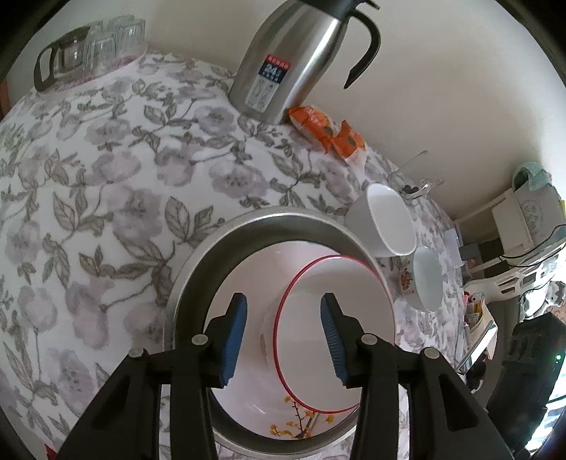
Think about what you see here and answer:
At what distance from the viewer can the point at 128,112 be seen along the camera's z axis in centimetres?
21.3

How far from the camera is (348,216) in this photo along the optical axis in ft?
1.00

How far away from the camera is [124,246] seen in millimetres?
171

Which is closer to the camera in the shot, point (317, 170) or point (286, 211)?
point (286, 211)

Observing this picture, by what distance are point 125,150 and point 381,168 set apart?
0.49m

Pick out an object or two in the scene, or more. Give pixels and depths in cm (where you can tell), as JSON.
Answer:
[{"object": "red-rimmed white bowl", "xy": [306, 336]}, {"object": "steel basin", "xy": [198, 269], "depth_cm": 14.3}, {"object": "glass pitcher", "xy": [413, 180]}, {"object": "steel thermos jug", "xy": [293, 60], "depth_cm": 21.5}, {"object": "flower-painted white plate", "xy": [300, 421], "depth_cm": 14.5}, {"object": "glass pot", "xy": [71, 54]}]

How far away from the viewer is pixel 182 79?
27.9 centimetres

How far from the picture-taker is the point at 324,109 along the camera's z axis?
16.88 inches

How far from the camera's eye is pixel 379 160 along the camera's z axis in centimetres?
45.0

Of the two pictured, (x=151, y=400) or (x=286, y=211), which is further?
(x=286, y=211)

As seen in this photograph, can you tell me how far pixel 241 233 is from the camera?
6.56 inches

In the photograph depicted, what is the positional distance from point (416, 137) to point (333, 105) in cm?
23.0

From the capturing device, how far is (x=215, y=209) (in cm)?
23.0

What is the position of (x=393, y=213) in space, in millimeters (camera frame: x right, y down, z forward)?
(181, -49, 320)

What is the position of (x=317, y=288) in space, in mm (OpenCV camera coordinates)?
(28, 35, 166)

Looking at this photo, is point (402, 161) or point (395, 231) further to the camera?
point (402, 161)

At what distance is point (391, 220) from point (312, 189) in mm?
145

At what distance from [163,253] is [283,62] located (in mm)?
280
